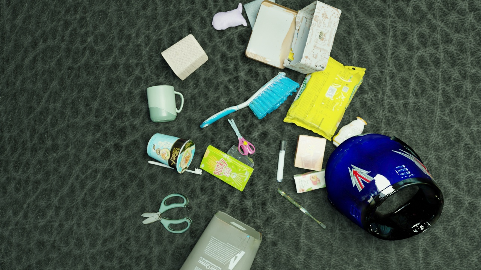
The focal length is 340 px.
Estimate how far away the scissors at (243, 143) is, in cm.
106.9
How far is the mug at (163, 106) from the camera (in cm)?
109.0
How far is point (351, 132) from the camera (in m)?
0.991
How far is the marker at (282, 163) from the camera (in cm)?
106.9
